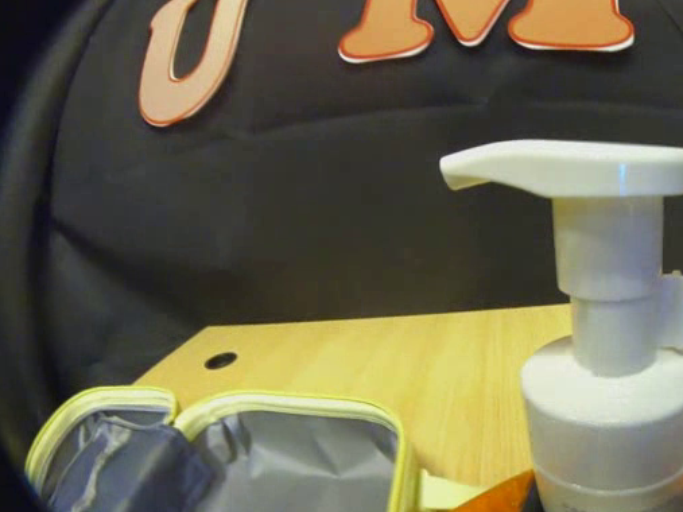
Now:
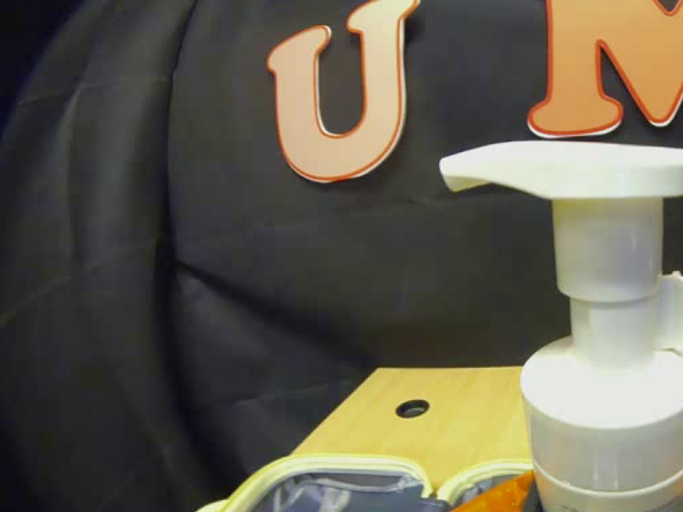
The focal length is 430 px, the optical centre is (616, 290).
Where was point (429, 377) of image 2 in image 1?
[248, 333]
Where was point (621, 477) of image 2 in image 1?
moved
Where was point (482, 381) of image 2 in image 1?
[295, 335]
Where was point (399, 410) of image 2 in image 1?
[208, 362]
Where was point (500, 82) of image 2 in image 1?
[323, 16]
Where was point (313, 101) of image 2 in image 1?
[171, 51]
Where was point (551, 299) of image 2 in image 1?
[351, 240]
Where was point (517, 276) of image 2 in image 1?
[318, 215]
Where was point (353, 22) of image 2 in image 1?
out of view
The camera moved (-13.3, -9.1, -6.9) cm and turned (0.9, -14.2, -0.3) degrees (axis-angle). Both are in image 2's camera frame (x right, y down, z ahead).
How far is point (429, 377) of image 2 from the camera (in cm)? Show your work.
Same point in image 1: (248, 333)
Lens distortion: too large to triangulate
Estimated depth ≈ 71.0 cm
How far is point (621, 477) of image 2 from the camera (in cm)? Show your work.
Same point in image 1: it moved, so can't triangulate
Estimated depth ≈ 9.2 cm
